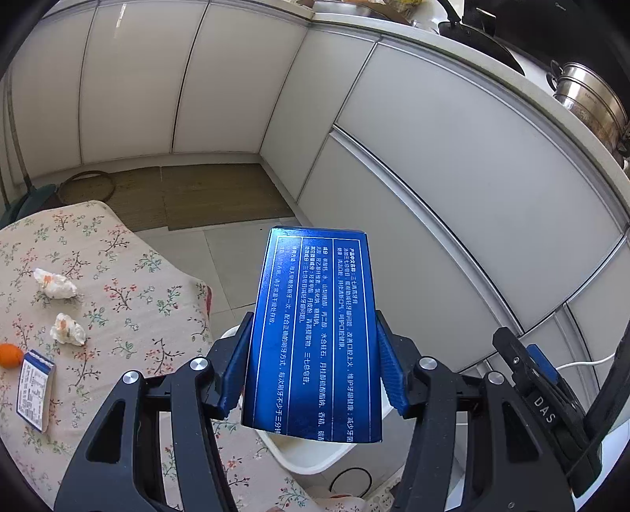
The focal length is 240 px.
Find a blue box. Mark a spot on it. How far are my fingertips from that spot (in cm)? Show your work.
Where the fingertips would meet: at (314, 320), depth ≈ 13.1 cm
Blue box: at (314, 370), depth ≈ 9.2 cm
Forward = object depth − fingertip depth = 9.2 − 13.1 = -3.9 cm
Right of the fingertips ≈ 0.0 cm
Down from the fingertips ≈ 1.2 cm
Straight-line distance = √(forward² + right² + down²) = √((-3.9)² + 0.0² + 1.2²) = 4.1 cm
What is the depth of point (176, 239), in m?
0.655
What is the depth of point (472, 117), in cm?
34.3
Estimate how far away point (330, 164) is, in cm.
68.5
